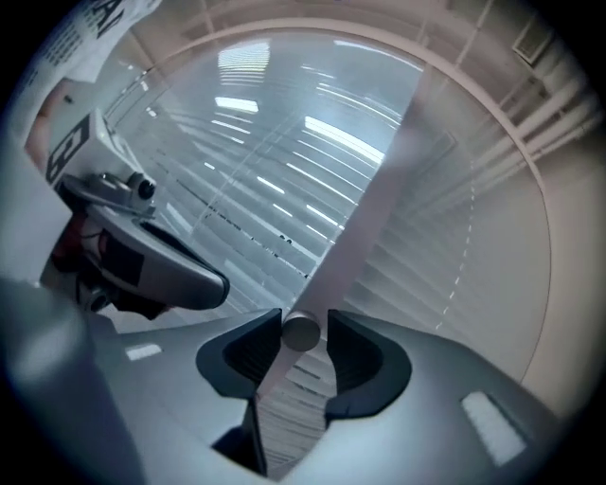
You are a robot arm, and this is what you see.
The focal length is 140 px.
distance the blind wand seen at <301, 333> to the surface at <284, 280> (centimeters) ... 6.4
the surface at <187, 318>-the blind wand seen at <301, 333> closer to camera ... blind wand seen at <301, 333>
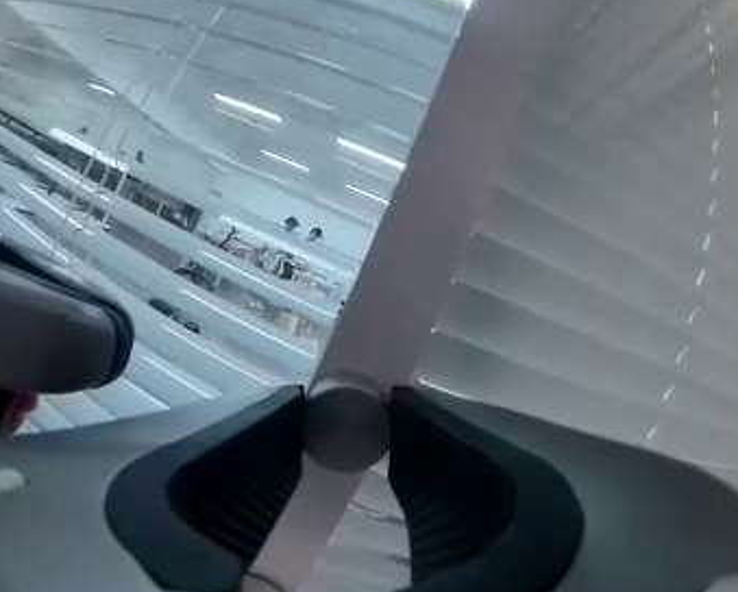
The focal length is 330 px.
distance the surface at <358, 482> to the wand seen at <440, 112> (centimeters) ... 14.1
the surface at <449, 207>-the surface at <591, 146> closer to camera ... surface at <449, 207>
